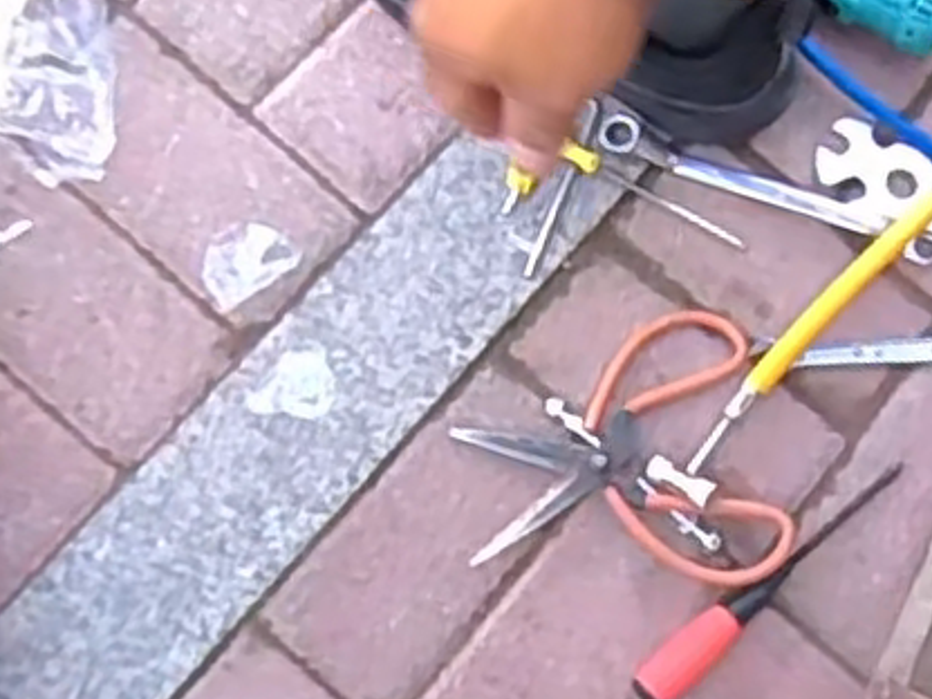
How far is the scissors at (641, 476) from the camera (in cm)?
80.3
